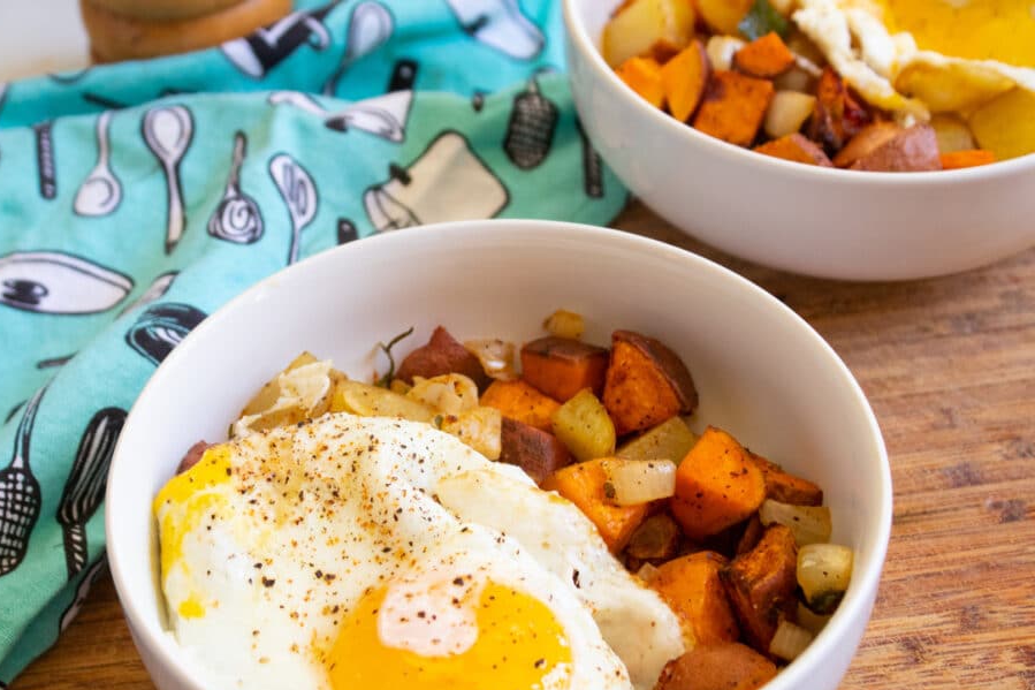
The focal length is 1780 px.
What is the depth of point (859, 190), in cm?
42.8
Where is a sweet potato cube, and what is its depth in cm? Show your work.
Location: (763, 585)
Opposite edges: (752, 646), (776, 524)
Size in the image = √((776 − 752)² + (646 − 524)²) = 124 px
Real size ≈ 2.5 cm
Distance from the camera = focal length × real size ÷ size in the image = 1780 × 2.5 ÷ 124 = 35.9 cm
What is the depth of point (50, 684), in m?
0.405
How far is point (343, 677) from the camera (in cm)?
34.4
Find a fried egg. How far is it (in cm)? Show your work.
Location: (405, 598)
Opposite edges: (154, 513), (653, 680)
Size in the image = √((653 − 154)² + (680 − 513)²) = 526 px
Real size ≈ 10.6 cm
Distance from the camera = focal length × real size ÷ size in the image = 1780 × 10.6 ÷ 526 = 35.9 cm
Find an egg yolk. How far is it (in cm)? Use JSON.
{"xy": [448, 684], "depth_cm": 33.8}
